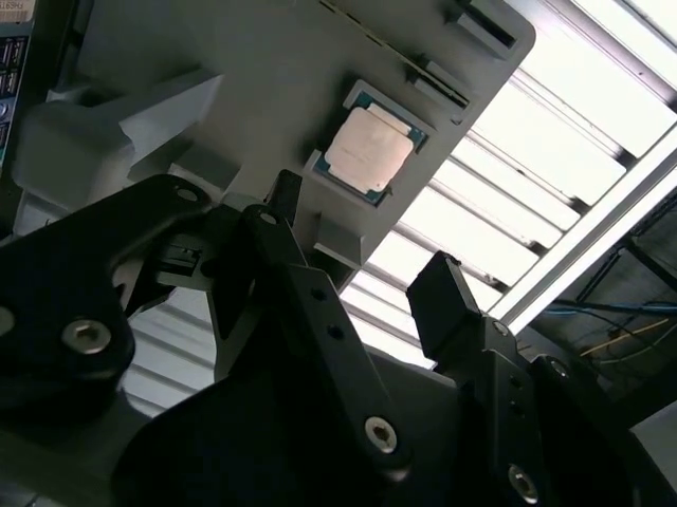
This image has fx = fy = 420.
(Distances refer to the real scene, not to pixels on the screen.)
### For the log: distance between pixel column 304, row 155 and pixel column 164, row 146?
Approx. 8.9 cm.

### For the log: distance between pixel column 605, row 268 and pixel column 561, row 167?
Approx. 116.5 cm.

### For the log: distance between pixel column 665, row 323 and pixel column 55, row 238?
Approx. 170.8 cm.

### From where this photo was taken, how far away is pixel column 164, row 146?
Approx. 26.5 cm.

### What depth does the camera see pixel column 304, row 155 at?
Approx. 26.5 cm.

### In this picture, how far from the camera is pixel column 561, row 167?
Approx. 27.3 cm.

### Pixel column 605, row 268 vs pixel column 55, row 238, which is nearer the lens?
Pixel column 55, row 238.

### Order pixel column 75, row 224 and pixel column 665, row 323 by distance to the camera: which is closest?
Pixel column 75, row 224.

